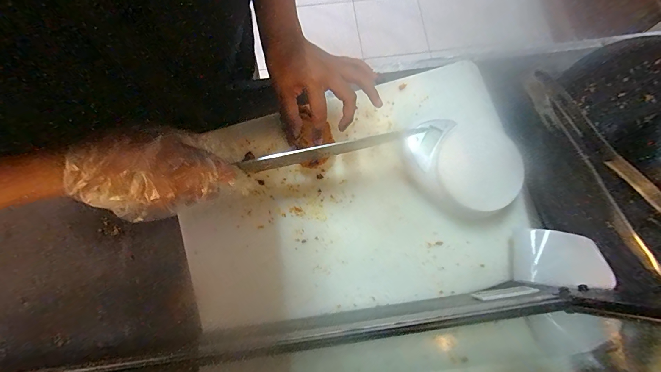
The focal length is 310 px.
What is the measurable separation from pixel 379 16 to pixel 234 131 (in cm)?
128.6

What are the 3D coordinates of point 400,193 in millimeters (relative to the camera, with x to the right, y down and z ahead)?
(92, 10, 406)

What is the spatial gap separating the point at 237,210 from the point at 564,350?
0.413m

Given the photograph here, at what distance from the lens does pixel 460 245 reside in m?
0.400

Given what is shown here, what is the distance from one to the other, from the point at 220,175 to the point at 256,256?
0.419 feet

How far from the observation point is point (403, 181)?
407 mm

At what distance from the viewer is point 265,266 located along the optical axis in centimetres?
38.4

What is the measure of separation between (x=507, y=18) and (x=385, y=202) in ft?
5.307

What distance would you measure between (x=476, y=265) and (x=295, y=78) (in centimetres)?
31.9

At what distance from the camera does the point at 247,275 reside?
381 mm

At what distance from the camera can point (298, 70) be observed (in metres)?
0.330

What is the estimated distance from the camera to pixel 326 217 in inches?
15.69

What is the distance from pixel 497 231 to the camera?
40.1 cm

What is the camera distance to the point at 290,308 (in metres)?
0.371

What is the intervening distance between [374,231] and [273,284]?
142mm

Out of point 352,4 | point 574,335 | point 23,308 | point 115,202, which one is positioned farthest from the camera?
point 352,4

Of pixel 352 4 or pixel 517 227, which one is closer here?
pixel 517 227

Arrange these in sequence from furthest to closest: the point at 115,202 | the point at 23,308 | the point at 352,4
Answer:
the point at 352,4
the point at 23,308
the point at 115,202

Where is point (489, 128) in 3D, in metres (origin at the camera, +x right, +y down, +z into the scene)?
(0.207, -0.075, 0.403)

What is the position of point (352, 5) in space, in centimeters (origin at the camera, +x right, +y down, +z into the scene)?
(9.8, -81.4, 139.3)

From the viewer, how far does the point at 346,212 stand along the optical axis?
40.1cm

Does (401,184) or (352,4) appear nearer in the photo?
(401,184)
